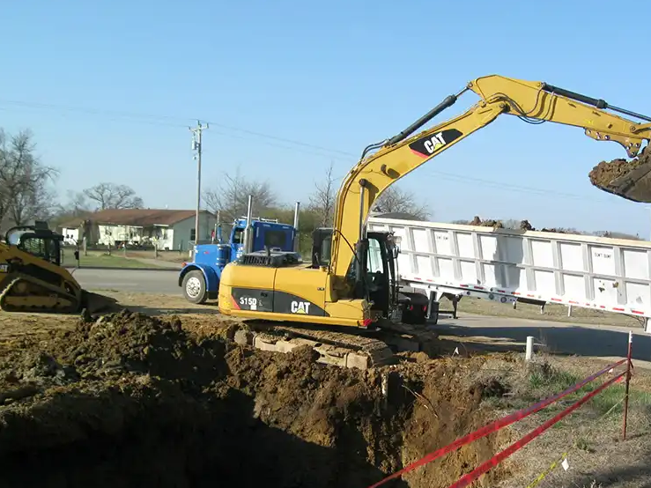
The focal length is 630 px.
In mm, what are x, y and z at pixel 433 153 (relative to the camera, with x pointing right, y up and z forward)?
(1931, 1608, 11231)

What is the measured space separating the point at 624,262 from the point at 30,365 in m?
10.5

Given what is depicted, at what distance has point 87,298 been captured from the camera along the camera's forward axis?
616 inches

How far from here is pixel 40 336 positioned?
11.2 m

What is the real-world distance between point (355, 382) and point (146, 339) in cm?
312

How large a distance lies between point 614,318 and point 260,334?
18610 mm

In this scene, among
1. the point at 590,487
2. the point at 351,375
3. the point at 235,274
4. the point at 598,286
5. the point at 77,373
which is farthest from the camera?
the point at 598,286

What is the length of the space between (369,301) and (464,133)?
12.1 ft

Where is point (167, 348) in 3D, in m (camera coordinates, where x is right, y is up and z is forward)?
(-2.35, -1.56, 9.45)

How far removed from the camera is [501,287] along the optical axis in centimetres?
1384

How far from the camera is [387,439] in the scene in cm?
855

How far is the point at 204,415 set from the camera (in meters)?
7.85

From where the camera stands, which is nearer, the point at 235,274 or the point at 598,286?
the point at 235,274

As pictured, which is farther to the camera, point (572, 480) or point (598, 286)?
point (598, 286)

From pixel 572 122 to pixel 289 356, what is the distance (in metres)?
6.82

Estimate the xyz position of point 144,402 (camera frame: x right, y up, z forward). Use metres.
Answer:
(-1.92, -1.69, 6.71)

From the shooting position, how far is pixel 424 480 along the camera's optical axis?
7.91 metres

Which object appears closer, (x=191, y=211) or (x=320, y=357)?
(x=320, y=357)

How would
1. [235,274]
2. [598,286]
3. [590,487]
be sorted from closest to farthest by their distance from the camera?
[590,487]
[235,274]
[598,286]

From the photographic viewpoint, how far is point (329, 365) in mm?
9361

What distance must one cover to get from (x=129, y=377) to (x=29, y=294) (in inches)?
332

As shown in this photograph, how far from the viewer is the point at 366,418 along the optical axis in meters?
8.55

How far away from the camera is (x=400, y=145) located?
11111 mm
